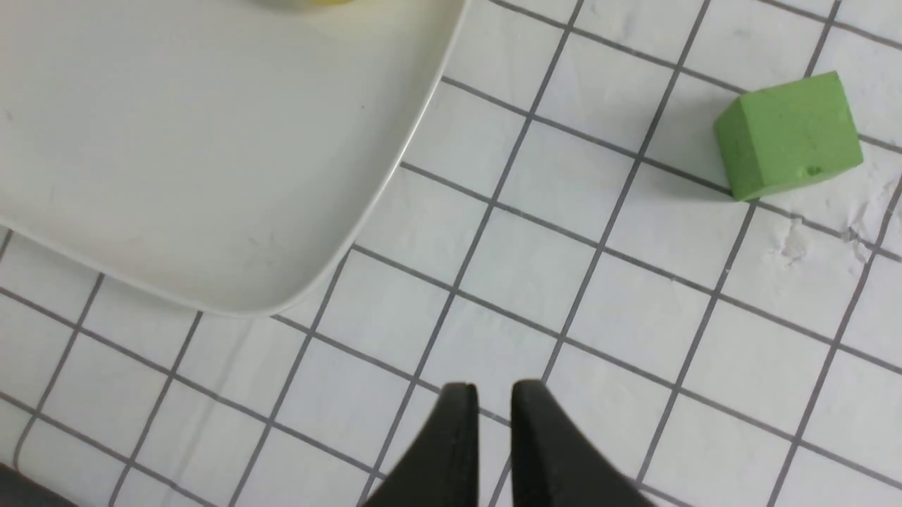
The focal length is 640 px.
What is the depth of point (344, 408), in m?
0.27
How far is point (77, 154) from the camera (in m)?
0.28
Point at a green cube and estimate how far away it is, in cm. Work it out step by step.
Location: (784, 129)
Edge pixels: (774, 87), (799, 186)
Apparent span = sqrt((799 - 774)^2 + (186 - 87)^2) = 102 px
True span ≈ 3.6 cm
Depth = focal length * true span / apparent span = 640 * 3.6 / 102 = 22.6 cm
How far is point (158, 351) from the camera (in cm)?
28.1
